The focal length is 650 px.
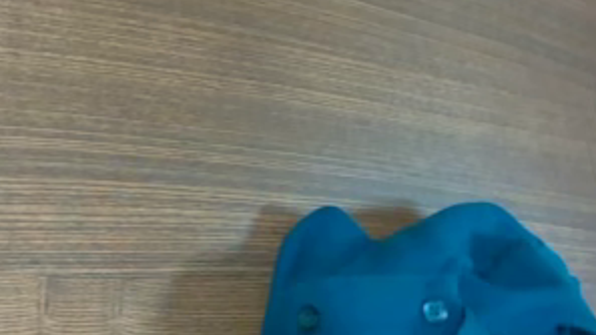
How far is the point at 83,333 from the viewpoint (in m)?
0.296

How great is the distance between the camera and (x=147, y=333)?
1.027 feet

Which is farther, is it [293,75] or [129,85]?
[293,75]

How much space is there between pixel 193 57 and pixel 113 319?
0.150 meters

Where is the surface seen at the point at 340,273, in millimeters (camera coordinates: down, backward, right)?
(54, -339, 20)

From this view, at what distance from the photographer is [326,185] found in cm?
39.0

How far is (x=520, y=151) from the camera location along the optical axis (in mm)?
486

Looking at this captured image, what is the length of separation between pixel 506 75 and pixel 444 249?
7.60 inches

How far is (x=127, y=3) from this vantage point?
0.348 m

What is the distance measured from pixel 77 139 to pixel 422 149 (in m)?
0.225

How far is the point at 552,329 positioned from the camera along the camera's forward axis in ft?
1.222

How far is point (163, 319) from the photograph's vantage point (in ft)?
1.047

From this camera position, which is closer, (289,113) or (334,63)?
(289,113)

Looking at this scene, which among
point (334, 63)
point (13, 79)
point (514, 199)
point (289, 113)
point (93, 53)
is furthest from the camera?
point (514, 199)

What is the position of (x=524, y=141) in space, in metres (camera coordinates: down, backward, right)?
(-0.019, -0.490, 0.158)

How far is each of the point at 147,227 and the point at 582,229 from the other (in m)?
0.330

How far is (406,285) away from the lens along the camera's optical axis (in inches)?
13.24

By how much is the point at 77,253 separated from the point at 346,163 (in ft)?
0.564

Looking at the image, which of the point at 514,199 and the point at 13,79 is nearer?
the point at 13,79

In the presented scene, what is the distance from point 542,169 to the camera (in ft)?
1.620

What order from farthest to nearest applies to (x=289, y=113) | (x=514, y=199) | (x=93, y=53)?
(x=514, y=199)
(x=289, y=113)
(x=93, y=53)

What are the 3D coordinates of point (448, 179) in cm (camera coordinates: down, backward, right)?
(0.8, -44.3, 9.6)

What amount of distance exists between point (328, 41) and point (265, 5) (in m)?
0.047
